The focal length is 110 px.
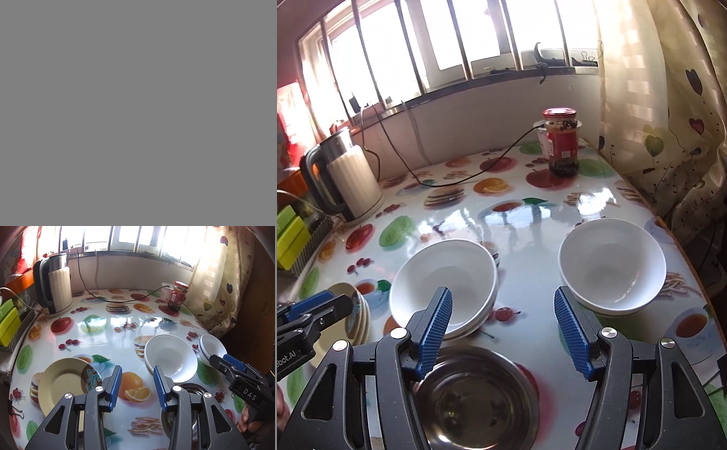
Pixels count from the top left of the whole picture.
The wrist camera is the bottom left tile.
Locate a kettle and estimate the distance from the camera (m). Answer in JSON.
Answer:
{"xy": [55, 284], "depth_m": 0.238}

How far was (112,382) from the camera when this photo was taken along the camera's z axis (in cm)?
8.8

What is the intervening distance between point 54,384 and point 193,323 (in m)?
0.515

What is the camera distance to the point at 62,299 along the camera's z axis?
29.6 cm

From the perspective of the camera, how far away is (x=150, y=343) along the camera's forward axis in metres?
0.204

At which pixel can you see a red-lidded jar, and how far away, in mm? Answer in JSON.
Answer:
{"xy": [179, 297], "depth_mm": 403}

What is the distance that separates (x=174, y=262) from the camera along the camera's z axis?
0.469 metres

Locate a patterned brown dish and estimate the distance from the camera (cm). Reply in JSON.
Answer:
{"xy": [90, 376], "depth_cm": 17.6}

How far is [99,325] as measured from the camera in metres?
0.314

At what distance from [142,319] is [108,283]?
1.091 ft

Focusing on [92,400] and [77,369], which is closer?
[92,400]

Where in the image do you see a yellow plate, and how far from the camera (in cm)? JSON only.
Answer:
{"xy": [62, 381], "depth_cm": 16.0}

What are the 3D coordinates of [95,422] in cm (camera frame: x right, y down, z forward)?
(-2.3, 4.6, 4.3)

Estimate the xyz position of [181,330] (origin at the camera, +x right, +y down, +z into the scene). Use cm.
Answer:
(16.8, -4.3, 36.8)

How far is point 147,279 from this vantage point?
0.532 m

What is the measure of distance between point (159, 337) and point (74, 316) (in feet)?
0.999

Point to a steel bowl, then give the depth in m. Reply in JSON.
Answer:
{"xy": [194, 389], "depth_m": 0.182}

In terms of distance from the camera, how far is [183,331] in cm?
36.4

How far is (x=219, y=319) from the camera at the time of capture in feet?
1.718

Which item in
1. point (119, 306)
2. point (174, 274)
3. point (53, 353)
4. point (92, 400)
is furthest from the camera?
point (174, 274)

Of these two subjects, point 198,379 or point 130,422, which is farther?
point 198,379

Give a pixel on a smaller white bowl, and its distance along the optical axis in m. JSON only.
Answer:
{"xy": [212, 346], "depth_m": 0.275}

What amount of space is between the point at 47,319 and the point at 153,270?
0.582 m
